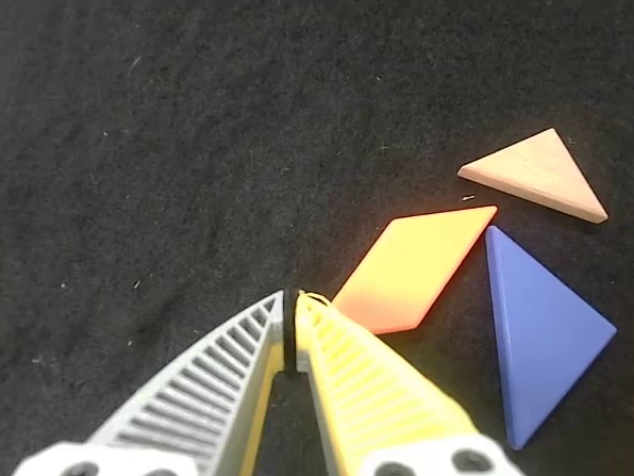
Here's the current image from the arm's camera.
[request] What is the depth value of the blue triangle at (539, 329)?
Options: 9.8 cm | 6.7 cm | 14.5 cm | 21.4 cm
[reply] 14.5 cm
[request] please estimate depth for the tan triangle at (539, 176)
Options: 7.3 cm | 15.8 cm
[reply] 15.8 cm
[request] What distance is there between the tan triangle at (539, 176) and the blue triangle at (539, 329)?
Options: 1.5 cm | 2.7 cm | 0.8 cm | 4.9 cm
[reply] 4.9 cm
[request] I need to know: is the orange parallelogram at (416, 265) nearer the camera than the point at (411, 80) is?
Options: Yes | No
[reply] Yes
